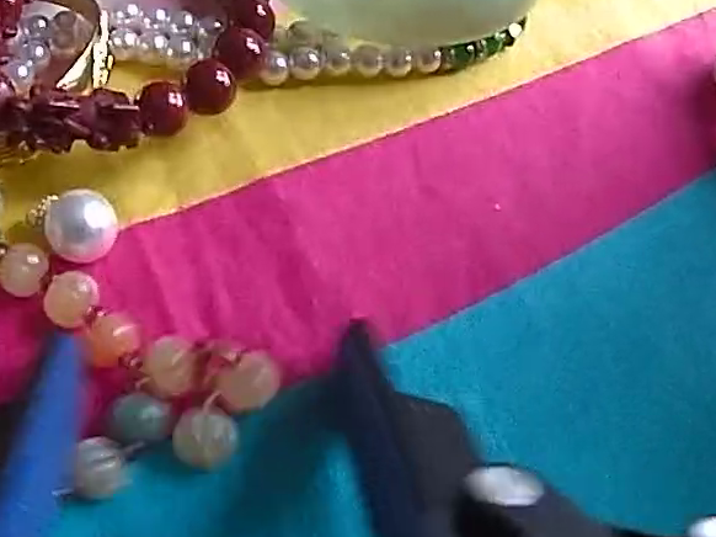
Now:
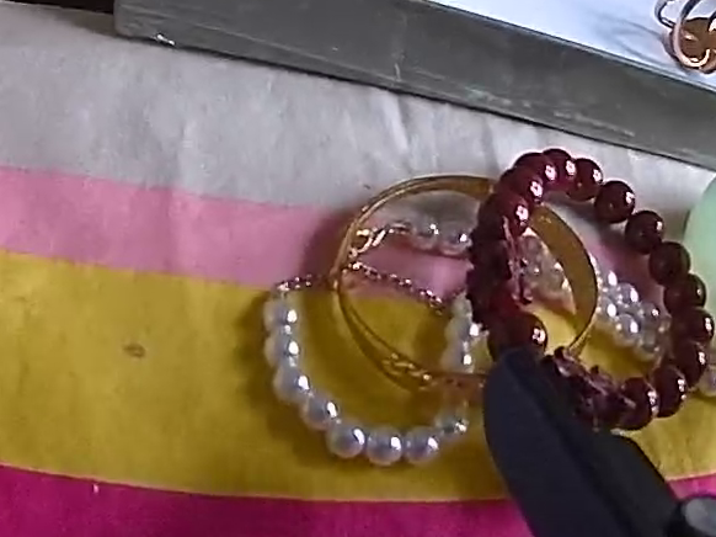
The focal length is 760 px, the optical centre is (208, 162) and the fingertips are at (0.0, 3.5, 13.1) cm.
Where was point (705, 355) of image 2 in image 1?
[261, 42]
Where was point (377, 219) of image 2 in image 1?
out of view
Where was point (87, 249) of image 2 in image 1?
out of view
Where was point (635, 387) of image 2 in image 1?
[151, 93]
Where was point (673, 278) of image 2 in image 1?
out of view
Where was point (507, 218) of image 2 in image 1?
out of view
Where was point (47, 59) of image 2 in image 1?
out of view
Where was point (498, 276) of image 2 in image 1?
out of view
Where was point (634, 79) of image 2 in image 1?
out of view
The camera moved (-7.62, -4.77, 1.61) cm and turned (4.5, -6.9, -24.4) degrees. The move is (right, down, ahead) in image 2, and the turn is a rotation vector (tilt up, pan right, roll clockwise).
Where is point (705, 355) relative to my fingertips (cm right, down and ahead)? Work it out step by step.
Match in image 1: (261, 42)
Lens distortion: too large to triangulate
Depth ≈ 14.2 cm
Right of the camera ≈ 11.3 cm
Down from the camera ≈ 4.4 cm
From the fingertips = (right, down, depth) - fingertips = (11.3, 4.4, 14.2) - (0.0, 3.5, 13.1) = (11.3, 0.9, 1.1) cm
Between the fingers? no
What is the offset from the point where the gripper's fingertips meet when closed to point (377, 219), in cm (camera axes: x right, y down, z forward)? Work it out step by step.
Match in image 1: out of view, so can't triangulate
Depth ≈ 17.5 cm
Right of the camera = (x - centre x) · depth / focal length = (377 - 208) · 17.5 / 760 = 3.9 cm
Down from the camera = (y - centre y) · depth / focal length = (219 - 162) · 17.5 / 760 = 1.3 cm
From the fingertips = (right, down, depth) - fingertips = (3.9, 1.3, 17.5) - (0.0, 3.5, 13.1) = (3.9, -2.2, 4.4) cm
Between the fingers? no
